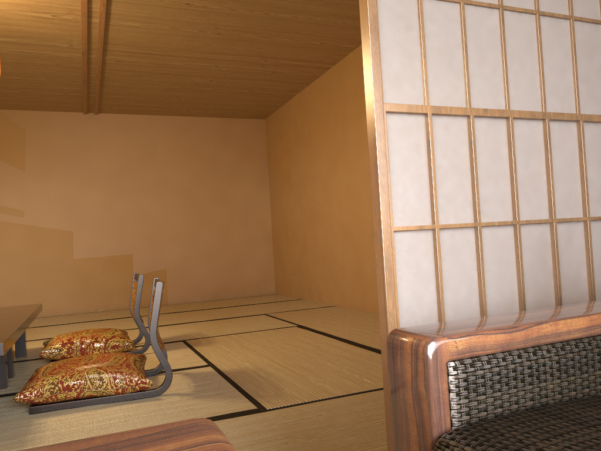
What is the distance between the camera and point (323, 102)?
5648 millimetres

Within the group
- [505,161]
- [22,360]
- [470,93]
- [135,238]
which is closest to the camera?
[505,161]

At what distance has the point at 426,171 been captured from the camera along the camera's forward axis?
260 centimetres

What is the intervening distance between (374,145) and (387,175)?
0.08 m

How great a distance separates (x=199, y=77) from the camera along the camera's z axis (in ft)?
17.9

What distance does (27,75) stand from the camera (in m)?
5.10

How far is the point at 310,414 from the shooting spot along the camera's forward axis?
208 cm

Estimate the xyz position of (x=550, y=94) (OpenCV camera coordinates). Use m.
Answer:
(1.59, -0.90, 3.30)

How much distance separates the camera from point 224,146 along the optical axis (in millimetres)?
7198

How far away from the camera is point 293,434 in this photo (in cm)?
187

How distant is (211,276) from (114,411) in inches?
189

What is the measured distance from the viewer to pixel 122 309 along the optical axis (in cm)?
661

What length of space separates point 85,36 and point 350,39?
225 centimetres

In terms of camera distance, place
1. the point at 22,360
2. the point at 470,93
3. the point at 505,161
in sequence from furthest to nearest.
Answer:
the point at 22,360
the point at 470,93
the point at 505,161

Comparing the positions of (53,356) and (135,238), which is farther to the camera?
(135,238)

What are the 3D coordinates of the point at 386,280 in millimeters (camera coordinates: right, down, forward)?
(204, 105, 1233)

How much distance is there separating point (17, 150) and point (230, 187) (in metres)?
2.64

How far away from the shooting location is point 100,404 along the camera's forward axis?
7.86 feet

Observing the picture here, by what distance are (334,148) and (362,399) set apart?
142 inches

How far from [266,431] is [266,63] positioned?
407cm

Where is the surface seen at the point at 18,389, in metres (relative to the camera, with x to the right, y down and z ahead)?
(-1.50, 0.82, 2.77)

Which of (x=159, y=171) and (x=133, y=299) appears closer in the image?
(x=133, y=299)

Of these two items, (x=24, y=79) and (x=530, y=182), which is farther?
(x=24, y=79)
